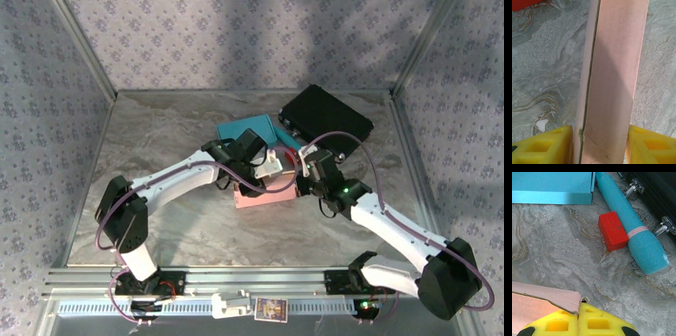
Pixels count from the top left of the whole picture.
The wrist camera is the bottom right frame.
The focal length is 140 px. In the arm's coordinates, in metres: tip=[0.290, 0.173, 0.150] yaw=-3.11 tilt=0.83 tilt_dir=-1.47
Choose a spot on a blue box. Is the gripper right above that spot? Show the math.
Blue box: at (544, 188)
Spot straight below the gripper: (583, 313)
Offset right in the picture ≈ -0.068 m
Offset up in the picture ≈ 0.225 m
Picture right, in the arm's axes = (cos(yaw), sin(yaw)) = (cos(-3.11), sin(-3.11)) = (-1.000, -0.032)
Picture up, in the arm's axes = (-sin(yaw), cos(yaw)) = (0.032, -1.000)
Move = offset right × picture right + offset up × picture up = -0.068 × (-1.000, -0.032) + 0.225 × (0.032, -1.000) = (0.075, -0.223) m
Target = tip + move = (0.290, 0.173) + (0.075, -0.223) = (0.365, -0.050) m
Distance to move = √(0.075² + (-0.223)²) = 0.235 m
Lined up (within 0.02 m)? 0.235 ≥ 0.02, so no
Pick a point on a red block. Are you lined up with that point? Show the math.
Red block: at (614, 231)
Spot straight below the gripper: (583, 313)
Offset right in the picture ≈ 0.054 m
Offset up in the picture ≈ 0.124 m
Picture right, in the arm's axes = (cos(yaw), sin(yaw)) = (cos(-3.11), sin(-3.11)) = (-1.000, -0.032)
Picture up, in the arm's axes = (-sin(yaw), cos(yaw)) = (0.032, -1.000)
Move = offset right × picture right + offset up × picture up = 0.054 × (-1.000, -0.032) + 0.124 × (0.032, -1.000) = (-0.050, -0.126) m
Target = tip + move = (0.290, 0.173) + (-0.050, -0.126) = (0.240, 0.047) m
Distance to move = √((-0.050)² + (-0.126)²) = 0.136 m
Lined up (within 0.02 m)? 0.136 ≥ 0.02, so no
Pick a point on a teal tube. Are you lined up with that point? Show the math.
Teal tube: at (630, 222)
Spot straight below the gripper: (583, 313)
Offset right in the picture ≈ 0.080 m
Offset up in the picture ≈ 0.137 m
Picture right, in the arm's axes = (cos(yaw), sin(yaw)) = (cos(-3.11), sin(-3.11)) = (-1.000, -0.032)
Picture up, in the arm's axes = (-sin(yaw), cos(yaw)) = (0.032, -1.000)
Move = offset right × picture right + offset up × picture up = 0.080 × (-1.000, -0.032) + 0.137 × (0.032, -1.000) = (-0.076, -0.140) m
Target = tip + move = (0.290, 0.173) + (-0.076, -0.140) = (0.214, 0.033) m
Distance to move = √((-0.076)² + (-0.140)²) = 0.159 m
Lined up (within 0.02 m)? 0.159 ≥ 0.02, so no
